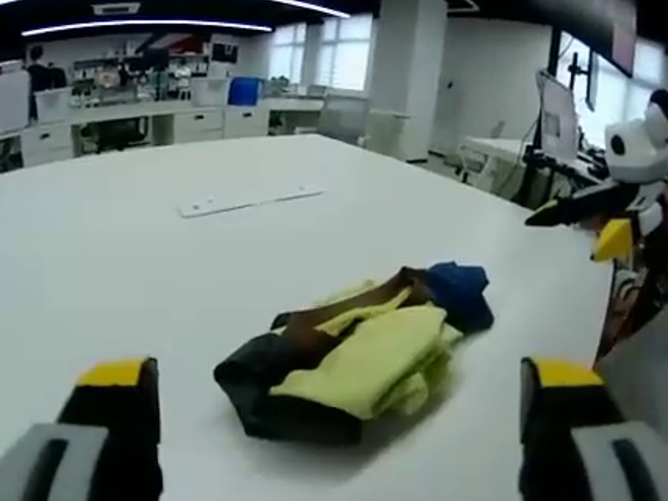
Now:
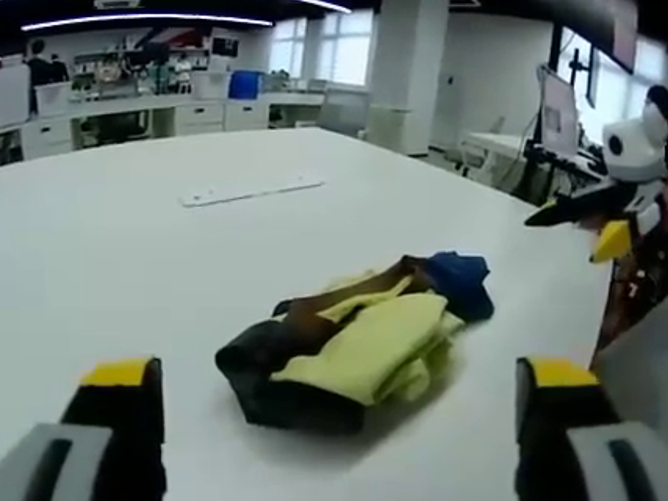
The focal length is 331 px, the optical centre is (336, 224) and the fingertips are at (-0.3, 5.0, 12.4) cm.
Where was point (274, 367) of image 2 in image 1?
[273, 381]
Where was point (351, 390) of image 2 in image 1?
[349, 404]
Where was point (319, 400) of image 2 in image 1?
[318, 414]
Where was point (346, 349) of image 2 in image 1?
[344, 364]
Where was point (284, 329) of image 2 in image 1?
[283, 343]
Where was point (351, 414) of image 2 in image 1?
[349, 427]
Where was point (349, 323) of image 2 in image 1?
[348, 336]
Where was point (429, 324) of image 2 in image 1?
[428, 337]
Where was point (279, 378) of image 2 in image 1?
[278, 392]
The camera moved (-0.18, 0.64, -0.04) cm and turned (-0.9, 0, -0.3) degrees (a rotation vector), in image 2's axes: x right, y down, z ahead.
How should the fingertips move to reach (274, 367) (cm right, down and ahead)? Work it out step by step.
In image 1: (273, 381)
Lens distortion: too large to triangulate
Depth ≈ 21.8 cm
Right of the camera ≈ -4.4 cm
Down from the camera ≈ 10.2 cm
From the fingertips = (right, down, depth) - fingertips = (-4.4, 10.2, 21.8) - (-0.3, 5.0, 12.4) = (-4.1, 5.2, 9.4) cm
Would the fingertips close on that exact spot? no
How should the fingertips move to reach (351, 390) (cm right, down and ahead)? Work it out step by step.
In image 1: (349, 404)
Lens distortion: too large to triangulate
Depth ≈ 19.1 cm
Right of the camera ≈ 0.9 cm
Down from the camera ≈ 10.6 cm
From the fingertips = (right, down, depth) - fingertips = (0.9, 10.6, 19.1) - (-0.3, 5.0, 12.4) = (1.2, 5.6, 6.7) cm
Would the fingertips close on that exact spot? no
